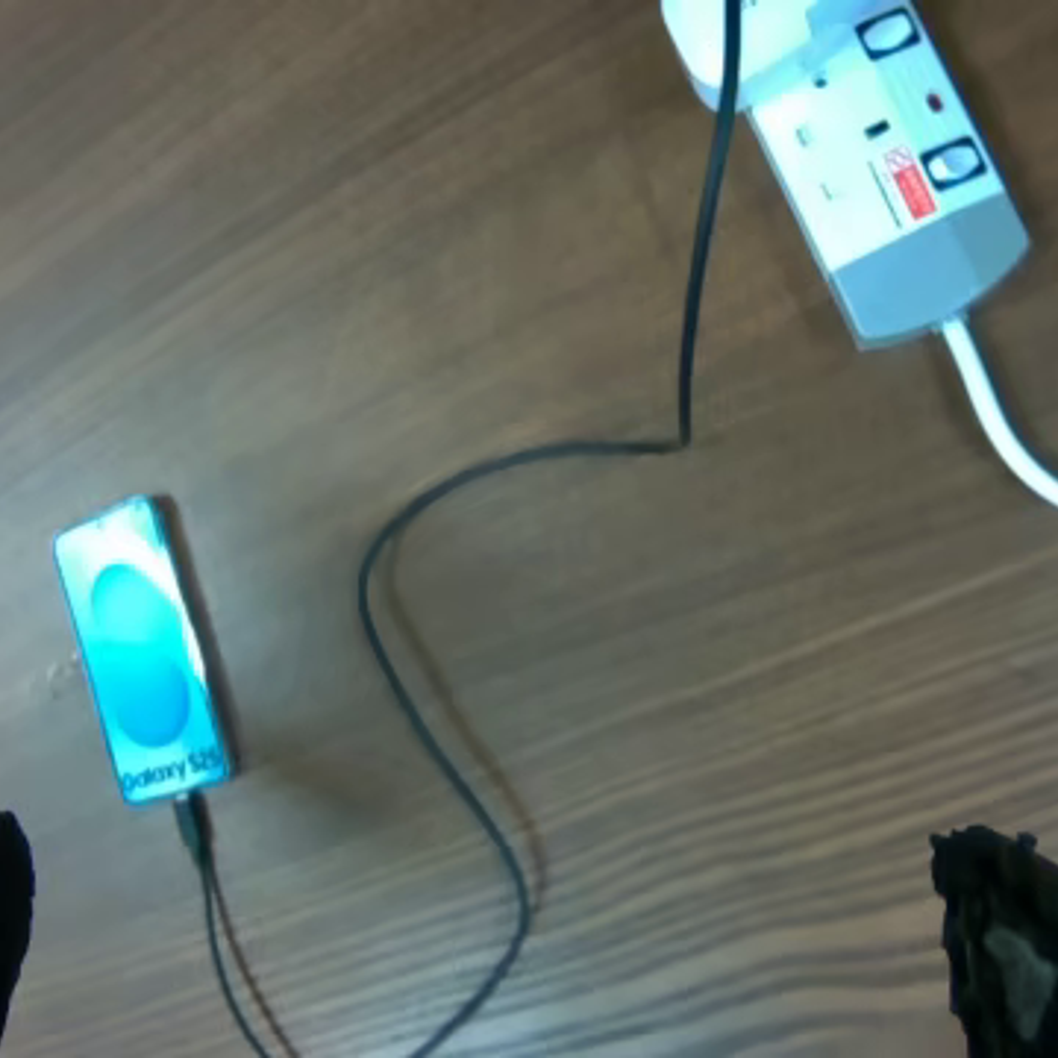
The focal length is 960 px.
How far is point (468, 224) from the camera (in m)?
0.42
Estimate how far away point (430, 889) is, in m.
0.43
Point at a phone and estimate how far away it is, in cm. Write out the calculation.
Location: (142, 656)
Edges: (102, 511), (181, 795)
Apparent size = √((181 − 102)² + (795 − 511)²) = 295 px
Actual size ≈ 14.7 cm
Depth = focal length × actual size / apparent size = 960 × 14.7 / 295 = 47.8 cm
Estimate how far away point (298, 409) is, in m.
0.46
